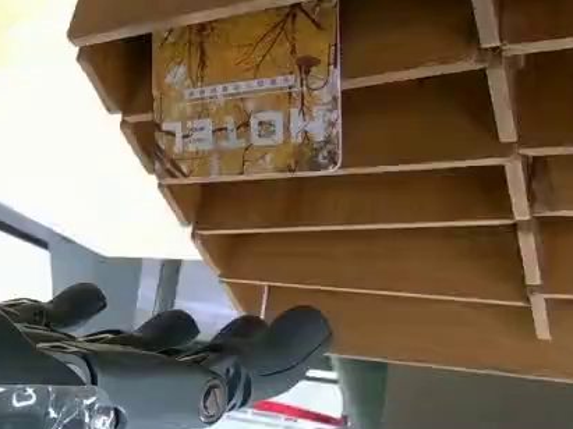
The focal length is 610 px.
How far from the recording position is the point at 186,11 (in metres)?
0.13

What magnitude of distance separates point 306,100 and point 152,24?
40 millimetres

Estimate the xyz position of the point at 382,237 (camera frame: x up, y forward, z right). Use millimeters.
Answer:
(-7, 206, 30)

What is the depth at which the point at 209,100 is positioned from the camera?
0.15 m

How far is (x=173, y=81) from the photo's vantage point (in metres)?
0.16

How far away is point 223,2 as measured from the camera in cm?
13.0

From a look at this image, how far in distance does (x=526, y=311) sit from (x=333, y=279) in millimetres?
58

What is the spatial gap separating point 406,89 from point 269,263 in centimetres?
8.2

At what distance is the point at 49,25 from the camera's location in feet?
0.93

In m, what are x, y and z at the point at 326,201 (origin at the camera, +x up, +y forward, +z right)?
(0.004, 0.187, 0.011)

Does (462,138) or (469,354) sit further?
(469,354)

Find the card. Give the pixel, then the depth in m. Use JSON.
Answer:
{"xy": [253, 92], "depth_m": 0.149}

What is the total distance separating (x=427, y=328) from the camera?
0.21m

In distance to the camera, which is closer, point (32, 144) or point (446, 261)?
point (446, 261)

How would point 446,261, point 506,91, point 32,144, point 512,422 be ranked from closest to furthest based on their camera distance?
point 506,91 < point 446,261 < point 512,422 < point 32,144

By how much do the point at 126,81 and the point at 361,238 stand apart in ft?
0.30

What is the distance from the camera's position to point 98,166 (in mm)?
458

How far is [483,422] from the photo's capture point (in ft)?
1.01
